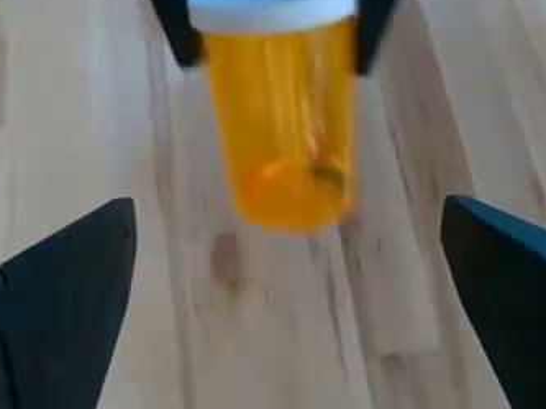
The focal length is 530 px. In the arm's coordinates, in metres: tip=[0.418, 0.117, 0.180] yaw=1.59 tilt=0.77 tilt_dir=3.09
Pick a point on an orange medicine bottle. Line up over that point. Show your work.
Orange medicine bottle: pixel (276, 119)
Spot straight below the gripper: (240, 304)
Error right in the image ≈ -0.002 m
Error up in the image ≈ 0.029 m
Image right, in the arm's axes = (cos(yaw), sin(yaw)) = (cos(1.59), sin(1.59)) = (-0.019, 1.000)
Image up, in the arm's axes = (-sin(yaw), cos(yaw)) = (-1.000, -0.019)
Move = error right · image right + error up · image up = -0.002 · (-0.019, 1.000) + 0.029 · (-1.000, -0.019) = (-0.029, -0.003) m
New position = tip + move = (0.418, 0.117) + (-0.029, -0.003) = (0.389, 0.114) m
Length of the move = √((-0.029)² + (-0.003)²) = 0.029 m
Lined up before moving (within 0.02 m)? 0.029 ≥ 0.02, so no
